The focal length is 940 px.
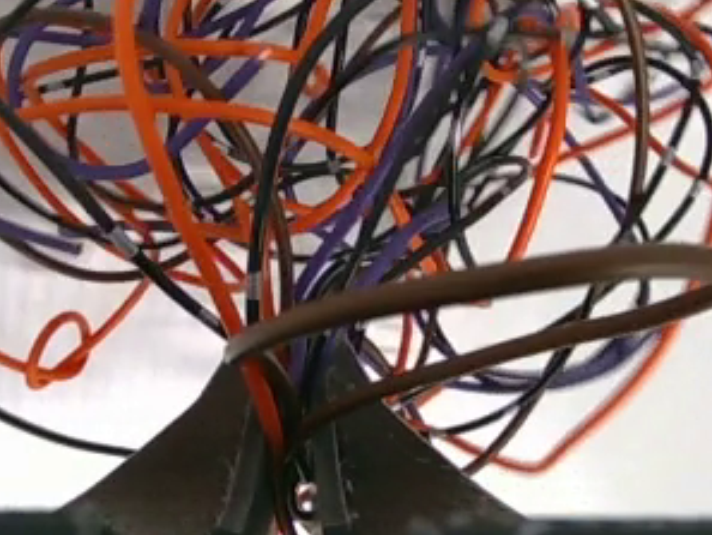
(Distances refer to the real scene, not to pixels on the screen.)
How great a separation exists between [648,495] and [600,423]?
37mm

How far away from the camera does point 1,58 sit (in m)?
0.151

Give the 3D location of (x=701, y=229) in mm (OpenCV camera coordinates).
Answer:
(81, -9, 230)

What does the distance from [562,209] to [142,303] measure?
3.74 inches

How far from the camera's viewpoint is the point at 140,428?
0.660 ft

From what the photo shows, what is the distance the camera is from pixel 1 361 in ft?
0.582

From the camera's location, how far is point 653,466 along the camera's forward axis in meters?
0.265

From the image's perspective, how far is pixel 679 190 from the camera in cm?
22.0

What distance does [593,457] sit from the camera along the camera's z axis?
0.835 feet

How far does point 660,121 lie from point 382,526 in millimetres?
153

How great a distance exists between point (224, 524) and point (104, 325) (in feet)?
0.389

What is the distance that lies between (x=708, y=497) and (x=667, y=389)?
0.048m

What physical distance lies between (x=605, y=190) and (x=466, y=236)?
0.105ft

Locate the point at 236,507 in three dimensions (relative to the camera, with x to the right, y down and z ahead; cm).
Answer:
(-1.1, 2.0, 7.9)

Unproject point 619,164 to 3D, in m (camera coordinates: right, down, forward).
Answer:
(0.056, -0.022, 0.209)

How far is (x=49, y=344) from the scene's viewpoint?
0.184 meters

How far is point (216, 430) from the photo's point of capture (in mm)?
99

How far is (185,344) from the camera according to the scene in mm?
196
